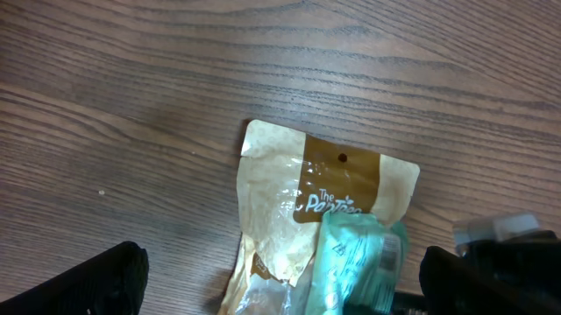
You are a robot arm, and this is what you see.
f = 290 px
### Is the fingertip distance to the teal packet shorter than 29 cm?
Yes.

